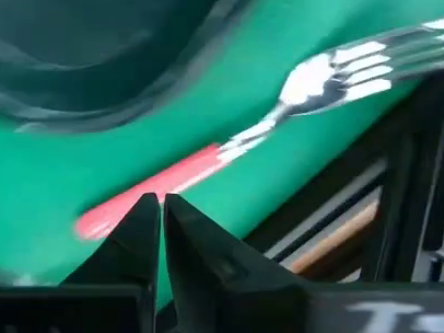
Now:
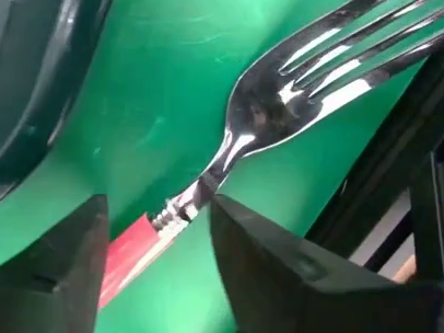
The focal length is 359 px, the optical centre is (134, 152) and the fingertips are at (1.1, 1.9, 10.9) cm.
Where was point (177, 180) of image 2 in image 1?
[240, 125]
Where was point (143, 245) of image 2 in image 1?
[207, 163]
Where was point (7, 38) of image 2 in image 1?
[173, 17]
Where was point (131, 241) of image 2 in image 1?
[200, 159]
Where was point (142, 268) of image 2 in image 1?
[204, 178]
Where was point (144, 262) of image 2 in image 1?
[206, 173]
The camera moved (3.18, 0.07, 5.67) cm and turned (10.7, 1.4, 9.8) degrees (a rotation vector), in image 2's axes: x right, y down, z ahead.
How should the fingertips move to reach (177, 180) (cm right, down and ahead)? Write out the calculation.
In image 1: (240, 125)
Lens distortion: small
With the camera's turn undone = (240, 125) rotated by (-10.7, -1.4, -9.8) degrees = (230, 175)
Parallax in x = 230 - 177 = 53 px
Pixels from centre = 230 - 134 = 96 px
Depth = (focal length * move right - pixels from centre * move ahead) / parallax = (359 * 3.18 - 96 * 5.67) / 53 = (1141.62 - 544.32) / 53 = 597.3 / 53 = 11.3 cm
Right of the camera = (x - centre x) * depth / focal length = (177 - 134) * 11.3 / 359 = 1.4 cm
Down from the camera = (y - centre y) * depth / focal length = (180 - 152) * 11.3 / 359 = 0.9 cm
From the fingertips = (right, down, depth) - fingertips = (1.4, 0.9, 11.3) - (1.1, 1.9, 10.9) = (0.3, -1.0, 0.4) cm
Between the fingers? maybe
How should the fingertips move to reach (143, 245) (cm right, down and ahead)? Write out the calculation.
In image 1: (207, 163)
Lens distortion: small
With the camera's turn undone = (207, 163) rotated by (-10.7, -1.4, -9.8) degrees = (206, 219)
Parallax in x = 206 - 143 = 63 px
Pixels from centre = 206 - 134 = 72 px
Depth = (focal length * move right - pixels from centre * move ahead) / parallax = (359 * 3.18 - 72 * 5.67) / 63 = (1141.62 - 408.24) / 63 = 733.38 / 63 = 11.6 cm
Right of the camera = (x - centre x) * depth / focal length = (143 - 134) * 11.6 / 359 = 0.3 cm
Down from the camera = (y - centre y) * depth / focal length = (245 - 152) * 11.6 / 359 = 3.0 cm
From the fingertips = (right, down, depth) - fingertips = (0.3, 3.0, 11.6) - (1.1, 1.9, 10.9) = (-0.8, 1.1, 0.7) cm
Between the fingers? maybe
